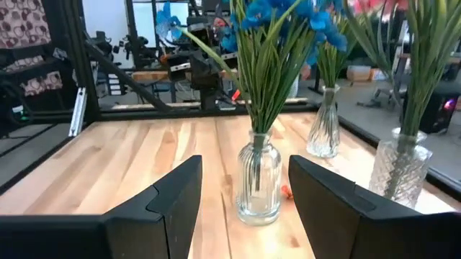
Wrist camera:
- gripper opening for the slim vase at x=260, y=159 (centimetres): 6
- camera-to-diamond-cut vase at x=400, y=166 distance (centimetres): 27
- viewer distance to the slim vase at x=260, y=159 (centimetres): 30
